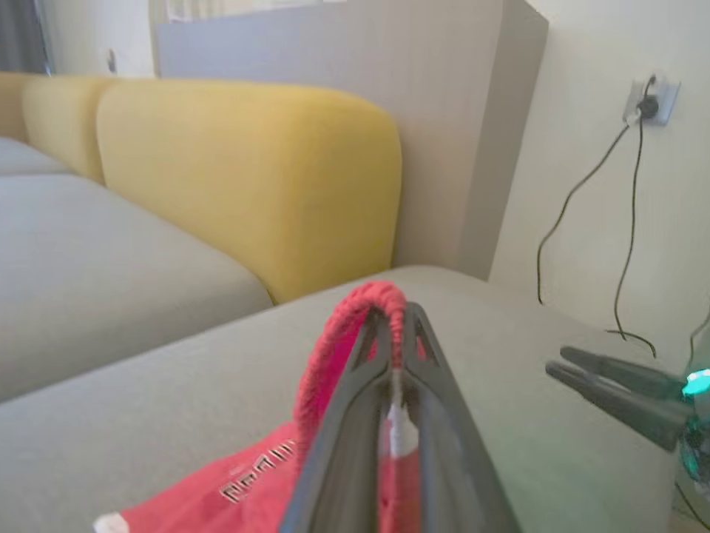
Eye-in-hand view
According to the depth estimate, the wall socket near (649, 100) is 65.9 centimetres from the camera.
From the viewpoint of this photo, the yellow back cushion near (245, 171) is 76.4 centimetres away.
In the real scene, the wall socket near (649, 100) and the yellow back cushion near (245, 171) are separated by 82.4 centimetres, point to point.
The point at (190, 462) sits 28.7 centimetres from the camera.
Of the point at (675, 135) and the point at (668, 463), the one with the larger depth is the point at (675, 135).
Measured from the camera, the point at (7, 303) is 53.6 centimetres away.
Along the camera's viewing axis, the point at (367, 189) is 76.6 centimetres out.
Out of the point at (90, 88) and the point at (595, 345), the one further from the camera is the point at (90, 88).
